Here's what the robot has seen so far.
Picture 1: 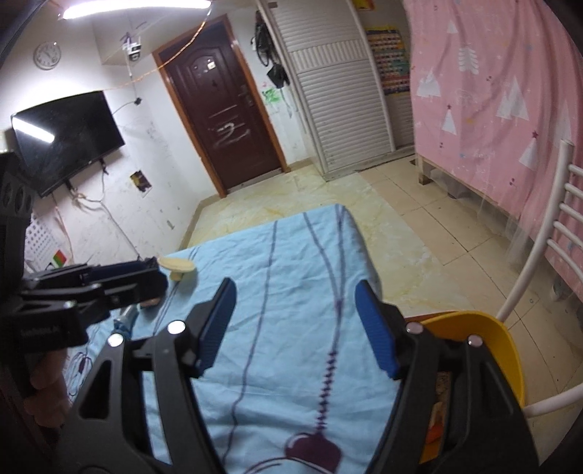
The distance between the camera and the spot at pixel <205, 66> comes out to 6.0 ft.
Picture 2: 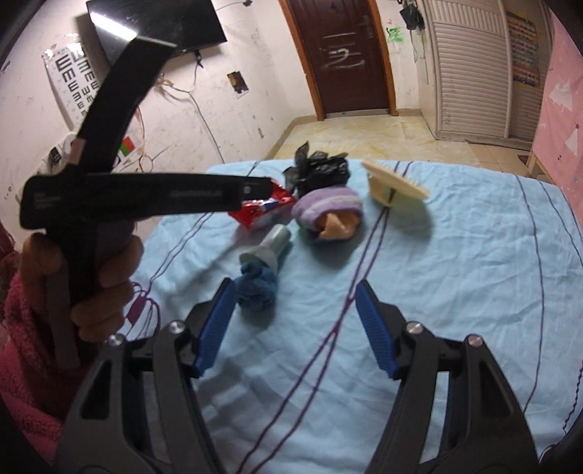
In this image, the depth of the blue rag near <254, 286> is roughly 0.5 ft.
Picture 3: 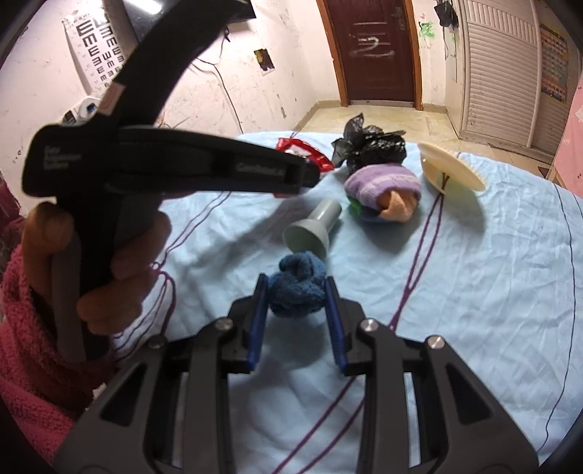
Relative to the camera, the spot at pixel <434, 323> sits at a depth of 0.4 ft.
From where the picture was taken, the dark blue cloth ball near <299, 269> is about 0.4 ft away.
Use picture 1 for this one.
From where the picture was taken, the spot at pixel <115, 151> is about 4.2 ft away.
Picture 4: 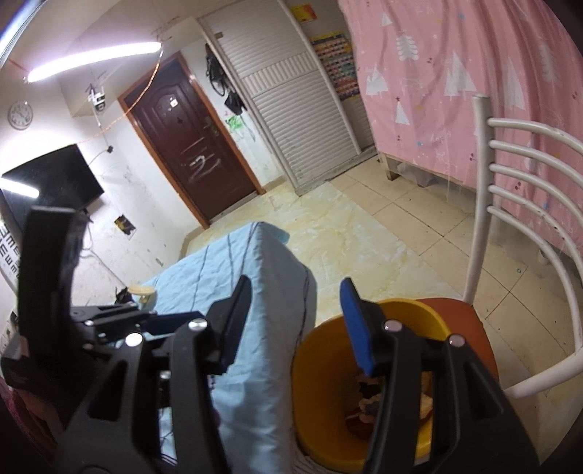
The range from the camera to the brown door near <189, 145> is 7.4 ft.
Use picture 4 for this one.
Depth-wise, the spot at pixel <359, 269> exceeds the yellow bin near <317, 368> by 2.9 ft.
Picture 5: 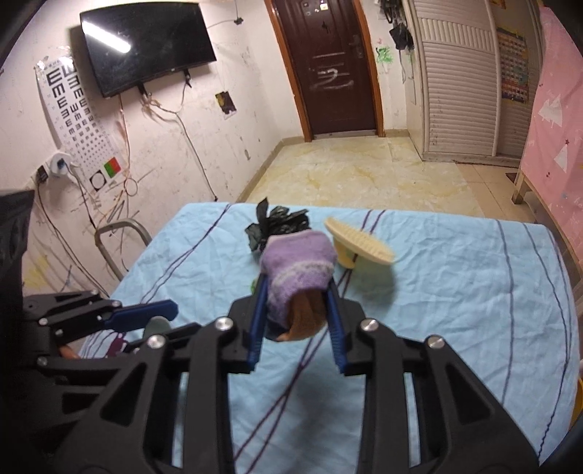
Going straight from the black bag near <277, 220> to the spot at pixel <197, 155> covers 4.2 ft.
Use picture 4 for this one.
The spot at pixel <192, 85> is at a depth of 6.3 ft.
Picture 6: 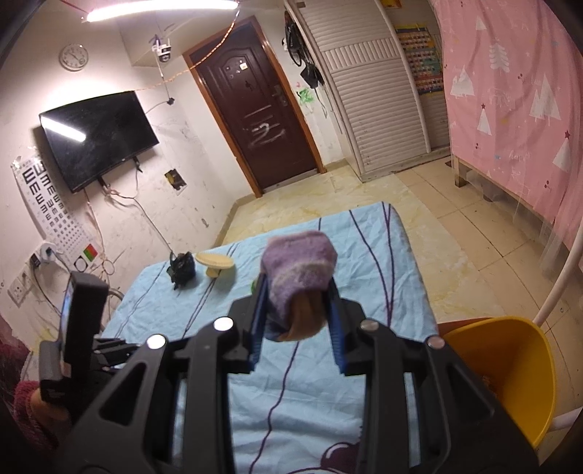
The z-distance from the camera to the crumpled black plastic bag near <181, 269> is 1.1 ft.
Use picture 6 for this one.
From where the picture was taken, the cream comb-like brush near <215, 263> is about 1.0 ft away.
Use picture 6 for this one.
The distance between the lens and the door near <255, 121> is 7.5 ft.
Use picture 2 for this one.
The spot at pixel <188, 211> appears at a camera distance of 0.3 ft.
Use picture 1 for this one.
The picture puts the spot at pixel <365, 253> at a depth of 0.9 ft.
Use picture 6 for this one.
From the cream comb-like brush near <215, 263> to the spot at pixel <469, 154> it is 5.1 ft.
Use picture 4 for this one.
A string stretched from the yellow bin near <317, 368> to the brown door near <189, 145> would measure 8.6 ft.
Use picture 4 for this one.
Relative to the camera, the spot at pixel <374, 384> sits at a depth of 1.1 ft.
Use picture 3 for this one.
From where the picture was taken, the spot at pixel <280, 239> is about 0.6 ft away.
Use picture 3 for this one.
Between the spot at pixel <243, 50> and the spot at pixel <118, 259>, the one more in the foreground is the spot at pixel <118, 259>.
